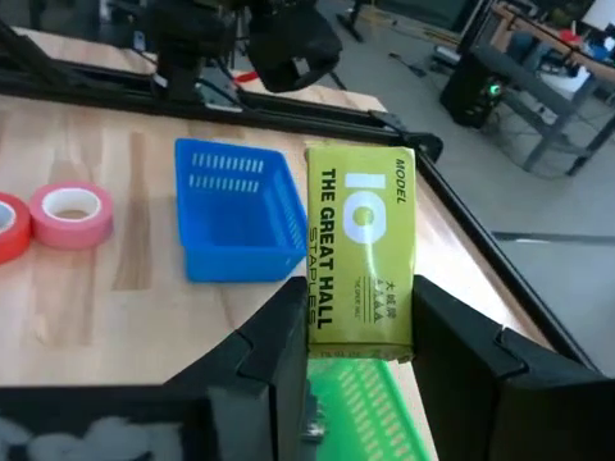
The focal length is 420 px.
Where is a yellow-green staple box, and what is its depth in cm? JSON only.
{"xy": [359, 177], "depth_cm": 10.3}
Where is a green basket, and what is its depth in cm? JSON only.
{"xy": [370, 434], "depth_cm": 29.5}
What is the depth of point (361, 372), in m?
0.313
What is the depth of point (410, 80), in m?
3.976
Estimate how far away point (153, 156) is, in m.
0.470
